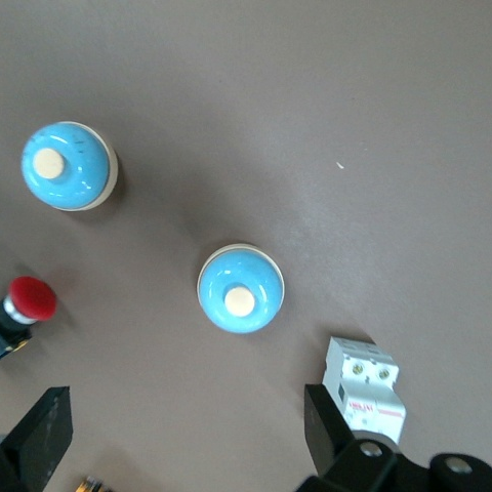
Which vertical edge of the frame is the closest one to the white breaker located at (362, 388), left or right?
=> right
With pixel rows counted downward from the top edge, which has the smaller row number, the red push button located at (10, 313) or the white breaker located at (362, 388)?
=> the red push button
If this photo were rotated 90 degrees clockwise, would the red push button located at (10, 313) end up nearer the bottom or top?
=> top
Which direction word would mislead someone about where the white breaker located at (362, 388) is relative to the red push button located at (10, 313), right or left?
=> left
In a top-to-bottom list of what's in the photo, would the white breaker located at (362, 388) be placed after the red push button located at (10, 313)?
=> yes
